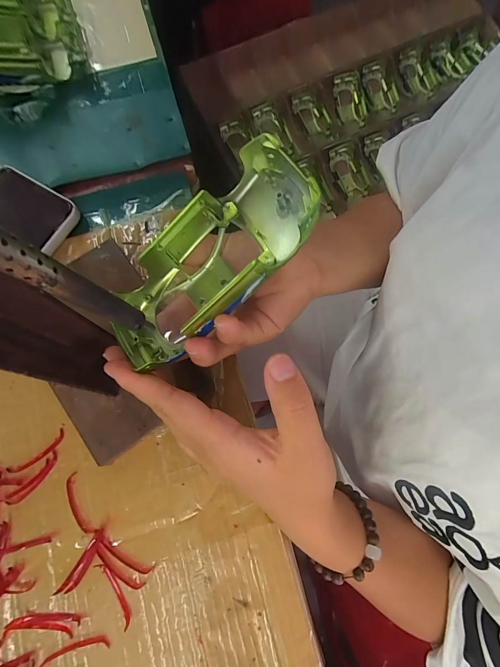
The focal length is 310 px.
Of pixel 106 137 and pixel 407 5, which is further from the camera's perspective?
pixel 407 5

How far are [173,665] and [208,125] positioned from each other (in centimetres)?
78.5

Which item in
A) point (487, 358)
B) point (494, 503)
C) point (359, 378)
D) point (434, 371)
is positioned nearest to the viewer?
point (494, 503)

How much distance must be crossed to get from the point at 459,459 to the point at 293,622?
0.156 meters

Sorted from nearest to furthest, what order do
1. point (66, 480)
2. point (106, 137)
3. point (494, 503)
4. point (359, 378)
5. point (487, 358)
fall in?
point (494, 503)
point (487, 358)
point (66, 480)
point (359, 378)
point (106, 137)

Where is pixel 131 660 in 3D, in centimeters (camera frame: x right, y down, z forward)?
(-7.7, 21.4, 17.8)

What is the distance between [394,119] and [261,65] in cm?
31.6

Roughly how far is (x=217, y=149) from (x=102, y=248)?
0.494 meters

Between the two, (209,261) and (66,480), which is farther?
(66,480)

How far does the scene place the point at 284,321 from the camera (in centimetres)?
20.8

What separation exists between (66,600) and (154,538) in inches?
2.64

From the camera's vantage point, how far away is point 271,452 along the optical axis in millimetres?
158

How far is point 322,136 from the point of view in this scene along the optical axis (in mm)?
675

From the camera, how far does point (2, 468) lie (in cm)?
22.2

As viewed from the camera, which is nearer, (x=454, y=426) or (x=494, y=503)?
(x=494, y=503)

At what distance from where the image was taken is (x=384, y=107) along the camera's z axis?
706mm

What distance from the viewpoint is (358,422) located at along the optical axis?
26.3 centimetres

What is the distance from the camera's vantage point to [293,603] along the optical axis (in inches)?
7.41

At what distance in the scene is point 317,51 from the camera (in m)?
0.766

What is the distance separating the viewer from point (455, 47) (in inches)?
28.29

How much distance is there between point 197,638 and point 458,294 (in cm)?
27.6

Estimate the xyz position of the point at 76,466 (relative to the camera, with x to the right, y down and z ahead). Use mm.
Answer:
(-126, 100, 222)

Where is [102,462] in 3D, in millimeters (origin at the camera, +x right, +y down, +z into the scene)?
(-104, 94, 214)
